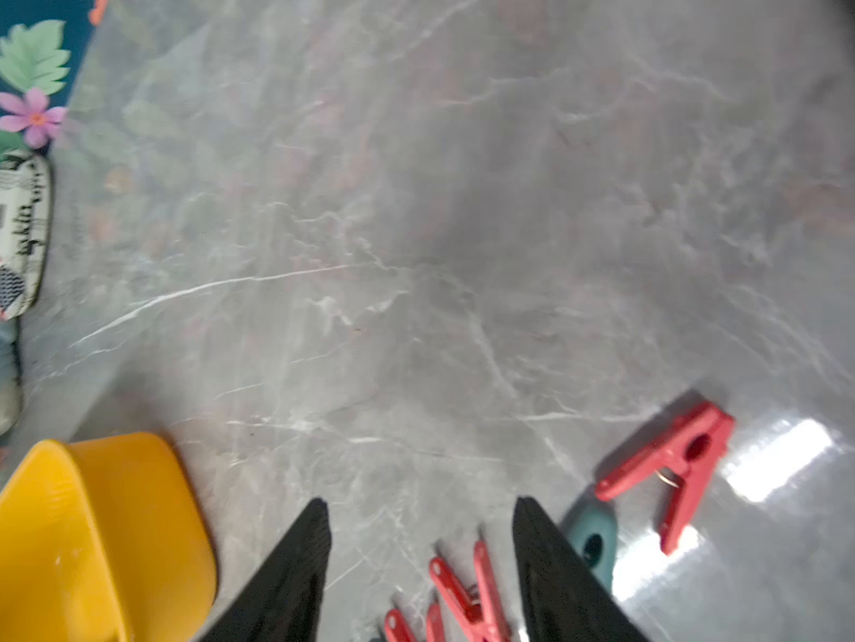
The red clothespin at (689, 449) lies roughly 0.12 metres from the fingertips.
